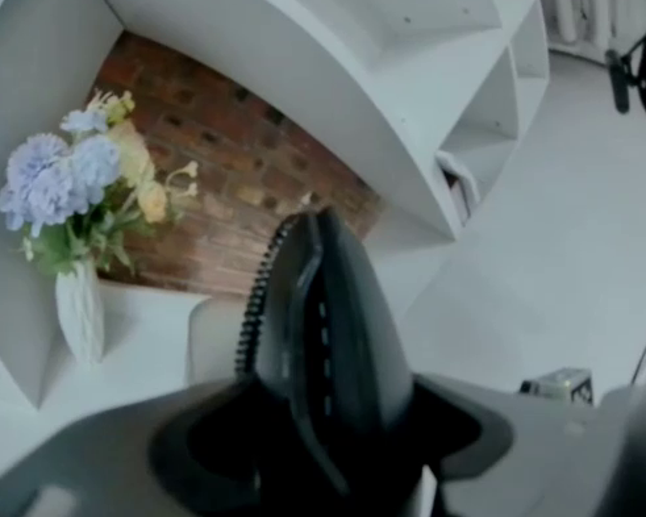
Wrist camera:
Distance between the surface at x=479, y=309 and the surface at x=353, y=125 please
About 17.0 inches.
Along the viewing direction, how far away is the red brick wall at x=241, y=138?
About 14.3 inches.
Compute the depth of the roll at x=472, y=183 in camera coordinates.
I can't tell, because I don't see any roll.
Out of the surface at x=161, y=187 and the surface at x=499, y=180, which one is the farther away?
The surface at x=499, y=180.
